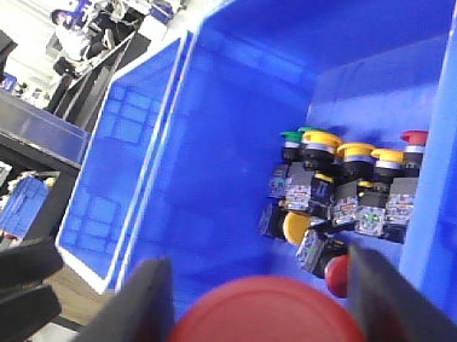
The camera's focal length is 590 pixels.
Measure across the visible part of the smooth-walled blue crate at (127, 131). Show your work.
True span ≈ 32.0 cm
Opposite edges: (81, 274), (149, 55)
Apparent span = √((149 - 81)² + (274 - 55)²) = 229 px
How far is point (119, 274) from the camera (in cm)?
61.7
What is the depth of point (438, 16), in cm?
49.0
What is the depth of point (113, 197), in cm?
103.2
